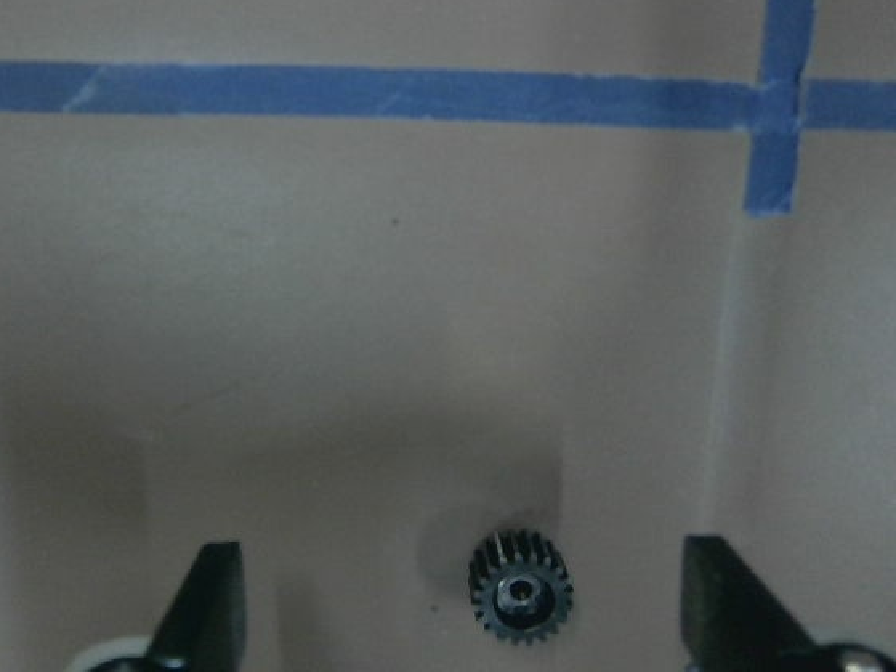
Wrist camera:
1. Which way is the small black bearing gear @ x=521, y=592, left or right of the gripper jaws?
Right
